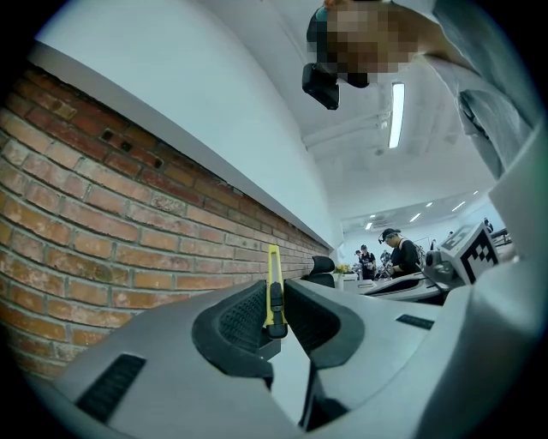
Input: Tell me the depth offset from the point at (253, 195) to the point at (378, 143).
[a] 49.4 inches
[b] 97.7 inches
[c] 25.0 inches
[d] 12.6 inches
Output: a
Input: The point at (175, 291) — depth?
[a] 110.1 inches
[b] 12.3 inches
[c] 53.0 inches
[d] 25.5 inches
Output: b
Input: Which is farther away in this picture, the point at (212, 253) or the point at (271, 179)?
[a] the point at (212, 253)
[b] the point at (271, 179)
Output: b
Input: How far is the point at (228, 202) from where the picture was taken?
[a] 47.1 inches
[b] 23.0 inches
[c] 96.5 inches
[d] 11.2 inches
Output: b
Input: distance from the point at (378, 143) to the point at (271, 179)?
[a] 106.2 inches
[b] 227.3 inches
[c] 49.7 inches
Output: a
Input: What distance is there between the point at (291, 230) and the point at (253, 195)?
[a] 24.1 inches
[b] 13.3 inches
[c] 43.7 inches
[d] 79.2 inches
Output: a
Input: How far from the camera would you say the point at (291, 230) is?
[a] 21.6 inches
[b] 44.9 inches
Output: b
